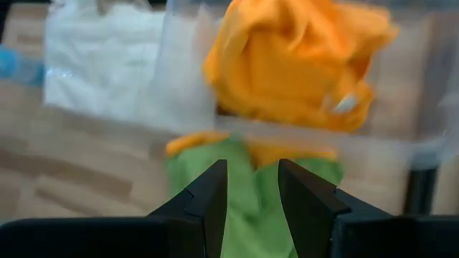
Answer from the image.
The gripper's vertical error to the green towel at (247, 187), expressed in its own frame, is 0.11 m down.
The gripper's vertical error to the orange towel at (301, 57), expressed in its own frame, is 0.04 m up.
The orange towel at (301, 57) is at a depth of 0.20 m.
